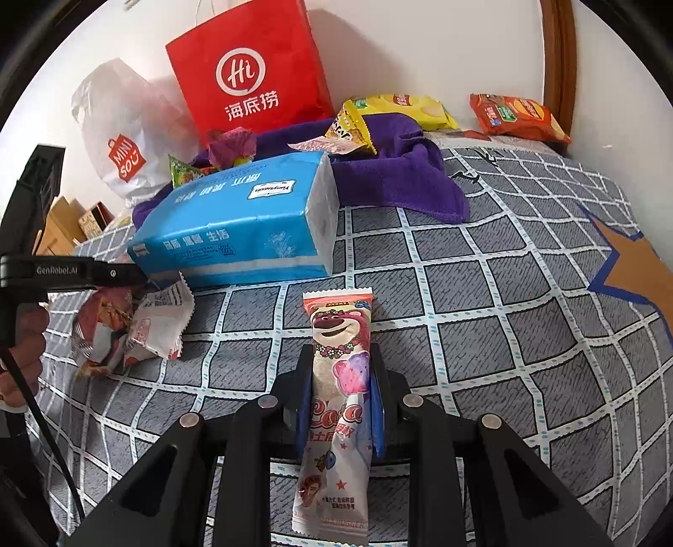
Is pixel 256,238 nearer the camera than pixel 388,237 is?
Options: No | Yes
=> Yes
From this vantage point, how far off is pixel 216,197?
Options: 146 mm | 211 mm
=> 146 mm
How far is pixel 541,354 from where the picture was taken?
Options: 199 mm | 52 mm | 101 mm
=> 101 mm
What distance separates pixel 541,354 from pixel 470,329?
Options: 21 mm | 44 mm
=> 44 mm
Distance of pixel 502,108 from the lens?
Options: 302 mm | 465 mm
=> 302 mm
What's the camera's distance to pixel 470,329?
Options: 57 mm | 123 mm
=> 123 mm
